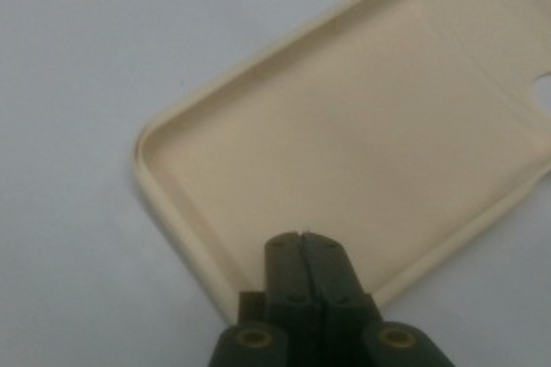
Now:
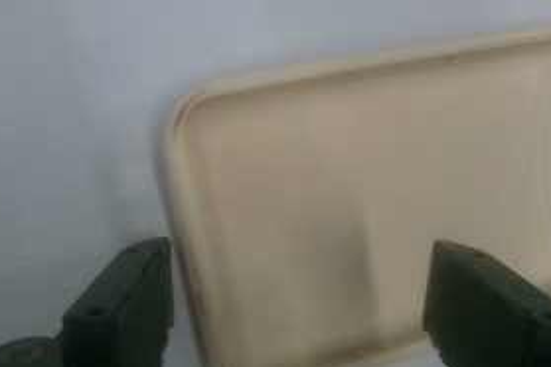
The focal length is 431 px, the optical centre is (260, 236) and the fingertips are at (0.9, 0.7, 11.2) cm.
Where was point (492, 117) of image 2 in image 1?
[403, 53]
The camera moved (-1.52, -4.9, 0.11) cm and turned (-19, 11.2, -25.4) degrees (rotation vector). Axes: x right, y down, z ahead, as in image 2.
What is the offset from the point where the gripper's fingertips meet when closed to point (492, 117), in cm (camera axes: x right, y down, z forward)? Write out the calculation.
Match in image 1: (403, 53)
Lens distortion: small
With the camera's turn undone = (403, 53) rotated by (19, -11.2, 25.4) degrees = (439, -46)
Disparity in y = -46 - 117 = -163 px
Pixels from centre = -46 - 236 = -282 px
Depth = (focal length · move down - pixels from centre · move ahead) / disparity = (431 · (-4.9) - (-282) · 0.11) / (-163) = (-2111.9 - (-31.02)) / (-163) = -2080.88 / (-163) = 12.8 cm
Right of the camera = (x - centre x) · depth / focal length = (492 - 260) · 12.8 / 431 = 6.9 cm
Down from the camera = (y - centre y) · depth / focal length = (117 - 236) · 12.8 / 431 = -3.5 cm
From the fingertips = (right, down, depth) - fingertips = (6.9, -3.5, 12.8) - (0.9, 0.7, 11.2) = (6.0, -4.2, 1.6) cm
Is that point where the fingertips would close? no
